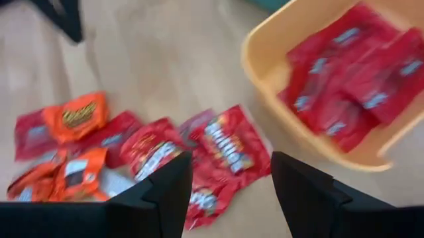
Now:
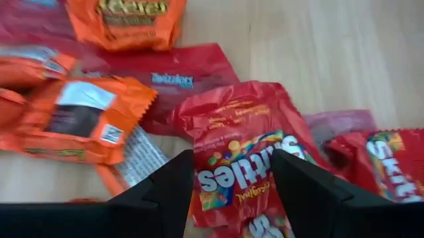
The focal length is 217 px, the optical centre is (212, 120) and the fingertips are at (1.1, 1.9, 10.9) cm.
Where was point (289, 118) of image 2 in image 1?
[166, 134]
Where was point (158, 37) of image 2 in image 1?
[97, 122]
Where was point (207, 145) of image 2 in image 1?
[133, 163]
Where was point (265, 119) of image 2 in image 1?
[154, 140]
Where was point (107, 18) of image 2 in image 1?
[70, 125]
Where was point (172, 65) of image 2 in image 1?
[110, 132]
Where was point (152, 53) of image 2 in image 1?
[98, 130]
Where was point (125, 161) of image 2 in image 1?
[101, 186]
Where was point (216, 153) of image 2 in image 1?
[137, 165]
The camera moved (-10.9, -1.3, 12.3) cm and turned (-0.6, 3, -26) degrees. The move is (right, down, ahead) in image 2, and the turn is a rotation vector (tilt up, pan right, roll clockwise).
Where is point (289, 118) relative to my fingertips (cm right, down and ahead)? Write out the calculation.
Same point in image 1: (166, 134)
Lens distortion: small
Without the rotation = (166, 134) rotated by (0.6, -3, 26) degrees = (153, 108)
Parallax in x = 153 - 289 = -136 px
Pixels from centre = 153 - 212 = -59 px
Depth = (focal length * move right - pixels from centre * move ahead) / parallax = (217 * (-10.9) - (-59) * 12.3) / (-136) = (-2365.3 - (-725.7)) / (-136) = -1639.6 / (-136) = 12.1 cm
Right of the camera = (x - centre x) * depth / focal length = (289 - 212) * 12.1 / 217 = 4.3 cm
Down from the camera = (y - centre y) * depth / focal length = (118 - 120) * 12.1 / 217 = -0.1 cm
From the fingertips = (right, down, depth) - fingertips = (4.3, -0.1, 12.1) - (1.1, 1.9, 10.9) = (3.2, -2.0, 1.2) cm
Would the fingertips close on that exact spot? no
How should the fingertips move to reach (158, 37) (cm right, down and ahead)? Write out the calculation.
Same point in image 1: (97, 122)
Lens distortion: small
Without the rotation = (97, 122) rotated by (0.6, -3, 26) degrees = (94, 65)
Parallax in x = 94 - 158 = -64 px
Pixels from centre = 94 - 212 = -118 px
Depth = (focal length * move right - pixels from centre * move ahead) / parallax = (217 * (-10.9) - (-118) * 12.3) / (-64) = (-2365.3 - (-1451.4)) / (-64) = -913.9 / (-64) = 14.3 cm
Right of the camera = (x - centre x) * depth / focal length = (158 - 212) * 14.3 / 217 = -3.6 cm
Down from the camera = (y - centre y) * depth / focal length = (37 - 120) * 14.3 / 217 = -5.5 cm
From the fingertips = (right, down, depth) - fingertips = (-3.6, -5.5, 14.3) - (1.1, 1.9, 10.9) = (-4.7, -7.4, 3.4) cm
Would the fingertips close on that exact spot? no
